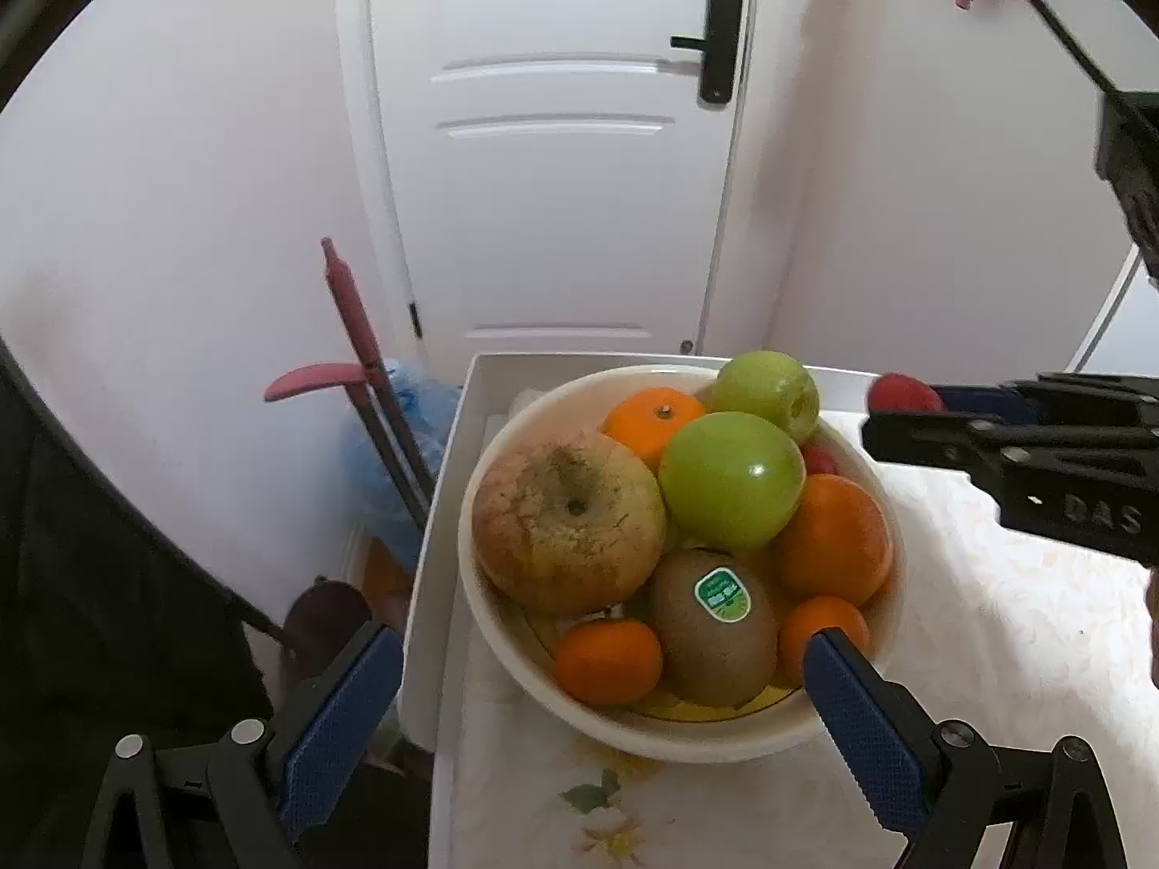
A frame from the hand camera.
<question>As a diptych made by cutting this image in two, which panel omits the small red fruit at (895, 391), right or left?</question>
<answer>left</answer>
<question>Suppose the kiwi at (708, 608) is pushed on its left side, camera view. Does it slide toward the small red fruit at (895, 391)?</question>
<answer>yes</answer>
